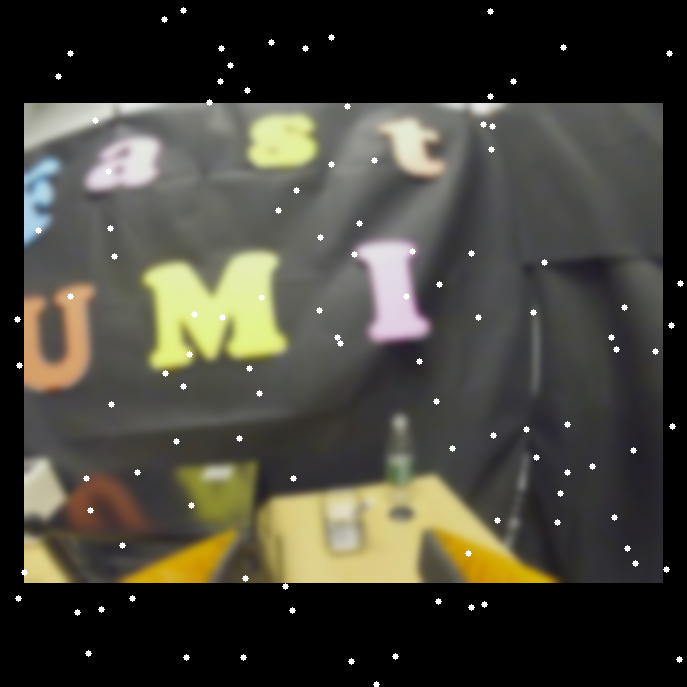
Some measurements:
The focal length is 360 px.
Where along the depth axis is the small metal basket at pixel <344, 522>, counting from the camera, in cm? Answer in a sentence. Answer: The depth at the small metal basket at pixel <344, 522> is 55.3 cm.
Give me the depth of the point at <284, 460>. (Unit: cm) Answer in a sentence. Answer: From where the picture was taken, the point at <284, 460> is about 88.2 cm away.
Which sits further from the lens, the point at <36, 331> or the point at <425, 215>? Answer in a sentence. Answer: Between the point at <425, 215> and the point at <36, 331>, the greater distance from the camera belongs to the point at <425, 215>.
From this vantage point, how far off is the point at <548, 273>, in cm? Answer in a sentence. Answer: The point at <548, 273> is at a depth of 92.6 cm.
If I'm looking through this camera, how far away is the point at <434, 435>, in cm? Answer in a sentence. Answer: The range from the camera to the point at <434, 435> is 97.4 cm.
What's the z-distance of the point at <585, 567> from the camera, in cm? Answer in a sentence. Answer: From the look of it, the point at <585, 567> is 62.7 cm from the camera.
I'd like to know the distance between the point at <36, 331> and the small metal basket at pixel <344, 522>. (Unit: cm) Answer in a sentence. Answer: The point at <36, 331> and the small metal basket at pixel <344, 522> are 98.2 cm apart.
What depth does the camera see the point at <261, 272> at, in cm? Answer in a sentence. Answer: The point at <261, 272> is at a depth of 90.9 cm.
